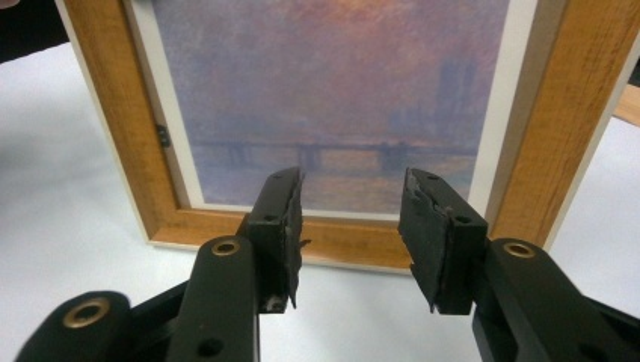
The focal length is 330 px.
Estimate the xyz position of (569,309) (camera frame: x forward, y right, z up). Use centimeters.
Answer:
(4.8, 3.7, -1.9)

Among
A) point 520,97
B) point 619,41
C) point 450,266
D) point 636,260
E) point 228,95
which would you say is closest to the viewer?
point 450,266

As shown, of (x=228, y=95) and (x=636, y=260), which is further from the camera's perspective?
(x=636, y=260)

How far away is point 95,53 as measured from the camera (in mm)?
165

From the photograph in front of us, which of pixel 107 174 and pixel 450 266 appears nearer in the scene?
pixel 450 266

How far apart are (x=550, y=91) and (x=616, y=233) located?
14.7 centimetres

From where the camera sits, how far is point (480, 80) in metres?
0.150

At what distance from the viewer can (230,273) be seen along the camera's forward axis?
62mm

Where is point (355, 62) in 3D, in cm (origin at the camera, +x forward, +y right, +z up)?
(15.5, 1.7, 5.6)

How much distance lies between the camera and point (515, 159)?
15.8 cm

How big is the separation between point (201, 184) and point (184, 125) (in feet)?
0.127

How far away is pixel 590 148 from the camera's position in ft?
0.467

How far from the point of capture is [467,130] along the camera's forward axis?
0.163 m

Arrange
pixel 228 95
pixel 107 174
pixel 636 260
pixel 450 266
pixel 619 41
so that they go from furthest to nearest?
pixel 107 174
pixel 636 260
pixel 228 95
pixel 619 41
pixel 450 266

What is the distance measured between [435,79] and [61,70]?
458mm

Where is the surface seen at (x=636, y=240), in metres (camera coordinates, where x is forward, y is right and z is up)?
(0.214, 0.207, -0.039)

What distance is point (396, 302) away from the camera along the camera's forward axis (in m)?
0.199

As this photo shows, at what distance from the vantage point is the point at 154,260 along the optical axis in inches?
8.99

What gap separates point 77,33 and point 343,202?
0.161 meters

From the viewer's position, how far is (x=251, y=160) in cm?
19.1

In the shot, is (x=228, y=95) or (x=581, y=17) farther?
(x=228, y=95)

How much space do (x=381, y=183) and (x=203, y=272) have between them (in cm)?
13.7

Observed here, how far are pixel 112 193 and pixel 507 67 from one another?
0.953 feet
